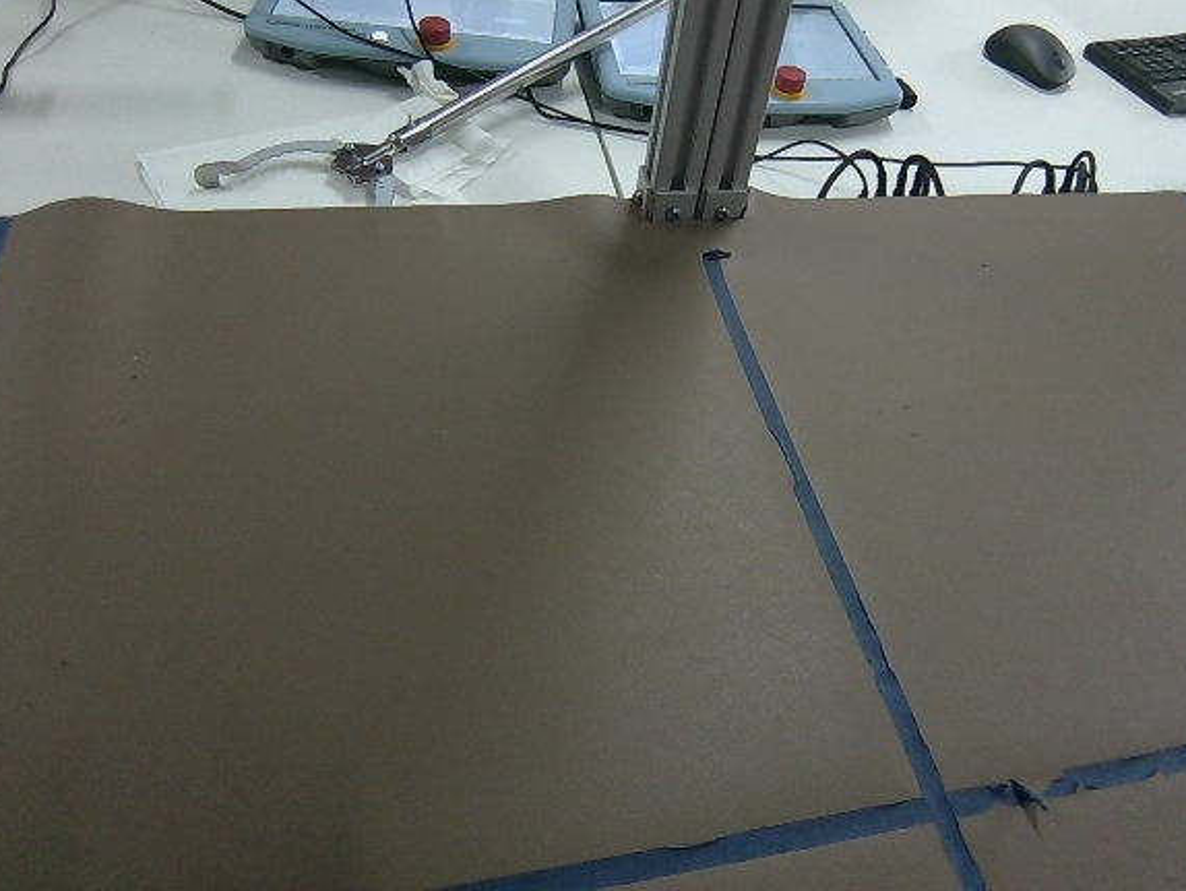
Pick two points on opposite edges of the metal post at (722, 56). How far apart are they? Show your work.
Real size ≈ 6.3 cm
Opposite edges: (668, 47), (776, 66)
Size in pixels = √((776 - 668)² + (66 - 47)²) = 110 px
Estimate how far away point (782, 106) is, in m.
0.89
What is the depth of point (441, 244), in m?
0.57
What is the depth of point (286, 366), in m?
0.49
